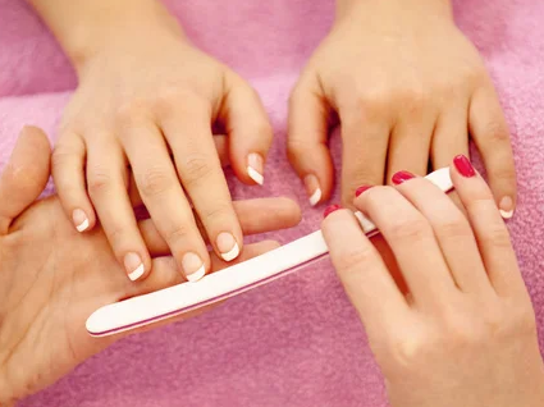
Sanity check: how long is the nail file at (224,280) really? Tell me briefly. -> Roughly 17 cm.
